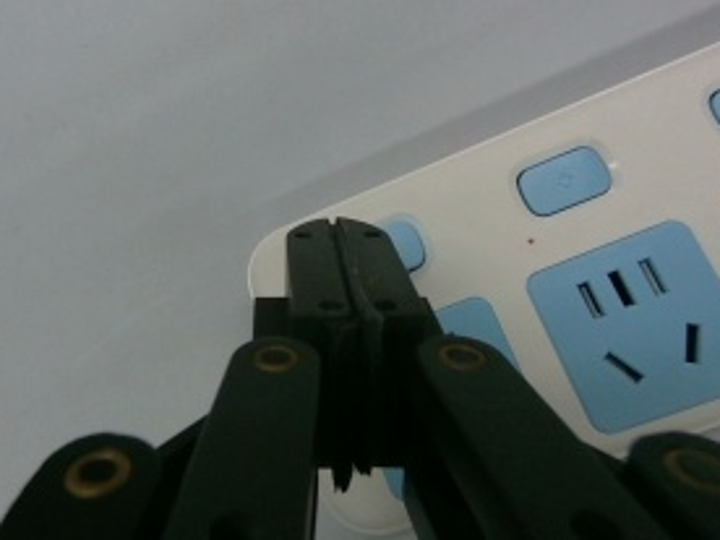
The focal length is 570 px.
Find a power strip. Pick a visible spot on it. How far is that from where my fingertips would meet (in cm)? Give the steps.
Where the fingertips would meet: at (335, 265), depth ≈ 11.4 cm
Power strip: at (614, 238), depth ≈ 11.7 cm
Ahead = object depth − fingertip depth = 11.7 − 11.4 = 0.3 cm
Right of the fingertips ≈ 5.8 cm
Down from the fingertips ≈ -0.5 cm
Straight-line distance = √(ahead² + right² + down²) = √(0.3² + 5.8² + (-0.5)²) = 5.8 cm
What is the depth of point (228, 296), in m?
0.167
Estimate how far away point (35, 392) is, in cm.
17.5
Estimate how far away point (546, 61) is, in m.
0.159
